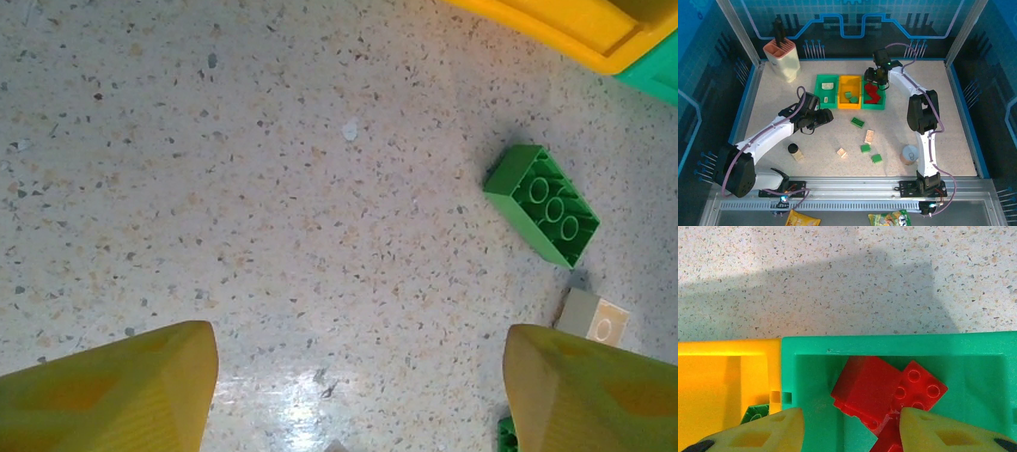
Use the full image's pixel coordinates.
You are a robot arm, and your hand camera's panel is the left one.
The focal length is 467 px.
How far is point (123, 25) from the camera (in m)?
0.160
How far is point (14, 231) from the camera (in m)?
0.152
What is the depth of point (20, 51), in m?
0.148
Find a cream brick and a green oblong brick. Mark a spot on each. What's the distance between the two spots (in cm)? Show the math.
Cream brick: pixel (592, 315), depth ≈ 25.6 cm
Green oblong brick: pixel (543, 205), depth ≈ 23.3 cm
Difference in the image plane ≈ 7.3 cm
Depth difference = 25.6 - 23.3 = 2.3 cm
Straight-line distance = √(difference in the image plane² + depth difference²) = √(7.3² + 2.3²) = 7.7 cm
